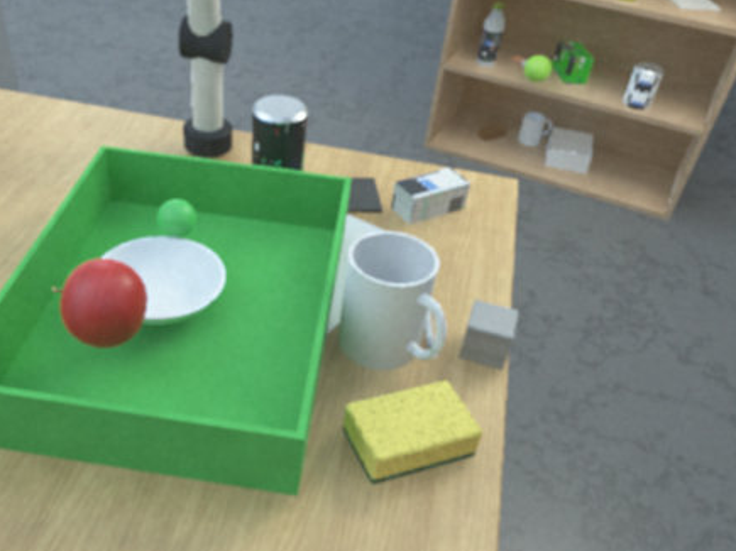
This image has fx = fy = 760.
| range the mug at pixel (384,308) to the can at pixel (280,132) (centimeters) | 29.8 |
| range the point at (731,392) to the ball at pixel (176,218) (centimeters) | 147.3 |
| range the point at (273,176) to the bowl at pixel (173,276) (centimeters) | 17.2 |
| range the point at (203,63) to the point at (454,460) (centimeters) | 60.1 |
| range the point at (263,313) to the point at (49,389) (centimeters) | 23.1 |
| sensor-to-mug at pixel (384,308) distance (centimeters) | 71.0 |
